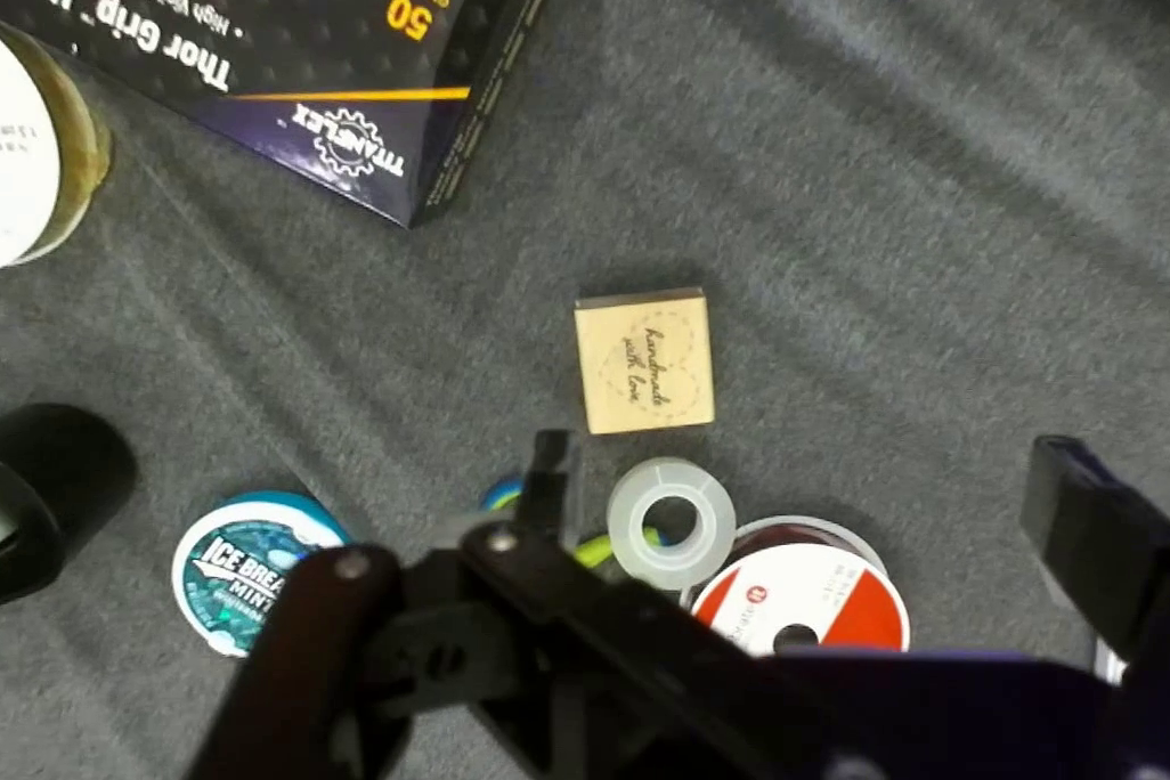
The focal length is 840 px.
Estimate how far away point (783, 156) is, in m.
0.32
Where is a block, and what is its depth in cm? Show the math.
Pixel: (647, 363)
Edge pixels: (639, 294), (652, 428)
Size in pixels = sqrt((652 - 639)^2 + (428 - 294)^2) = 135 px
True size: about 5.3 cm
Depth = focal length * true size / size in pixels = 840 * 5.3 / 135 = 33.0 cm
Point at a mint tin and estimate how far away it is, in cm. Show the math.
Pixel: (226, 562)
Edge pixels: (189, 623), (302, 496)
Size in pixels = sqrt((302 - 189)^2 + (623 - 496)^2) = 170 px
True size: about 7.5 cm
Depth = focal length * true size / size in pixels = 840 * 7.5 / 170 = 37.1 cm
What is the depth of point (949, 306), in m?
0.34
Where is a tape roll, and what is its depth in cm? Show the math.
Pixel: (626, 518)
Edge pixels: (613, 488), (725, 559)
Size in pixels = sqrt((725 - 613)^2 + (559 - 488)^2) = 133 px
True size: about 5.6 cm
Depth = focal length * true size / size in pixels = 840 * 5.6 / 133 = 35.4 cm
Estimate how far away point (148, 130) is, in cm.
31.1
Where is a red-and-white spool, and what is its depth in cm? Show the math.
Pixel: (869, 611)
Edge pixels: (701, 588), (890, 582)
Size in pixels = sqrt((890 - 701)^2 + (588 - 582)^2) = 189 px
True size: about 8.0 cm
Depth = focal length * true size / size in pixels = 840 * 8.0 / 189 = 35.6 cm
